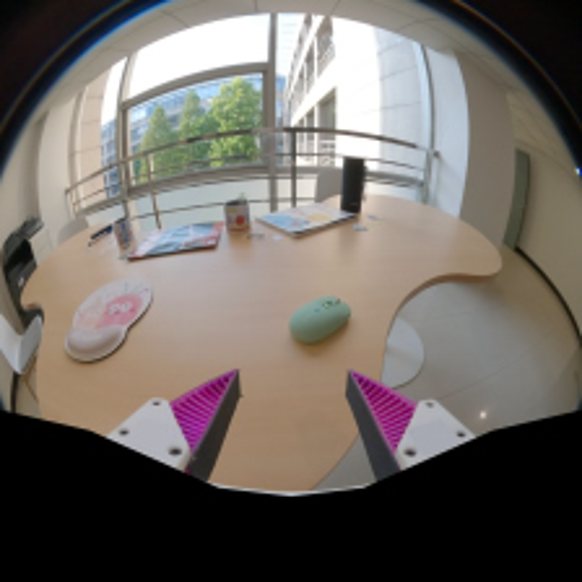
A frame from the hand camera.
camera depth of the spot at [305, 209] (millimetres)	770
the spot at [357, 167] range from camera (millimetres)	692
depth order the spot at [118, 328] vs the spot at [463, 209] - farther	spot at [463, 209]
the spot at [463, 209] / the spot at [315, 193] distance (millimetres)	1338
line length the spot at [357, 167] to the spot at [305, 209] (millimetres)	245
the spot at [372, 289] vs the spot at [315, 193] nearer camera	spot at [372, 289]
